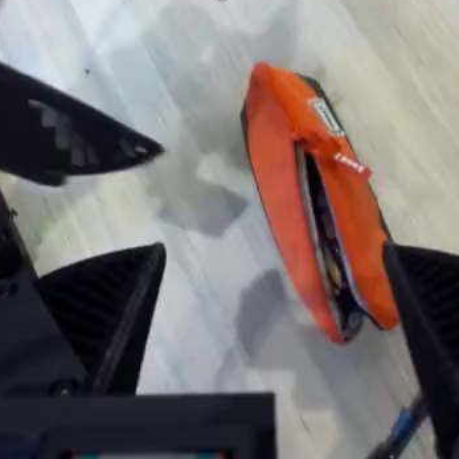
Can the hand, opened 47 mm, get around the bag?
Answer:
no
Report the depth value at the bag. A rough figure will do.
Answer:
370 mm
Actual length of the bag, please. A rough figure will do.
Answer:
218 mm
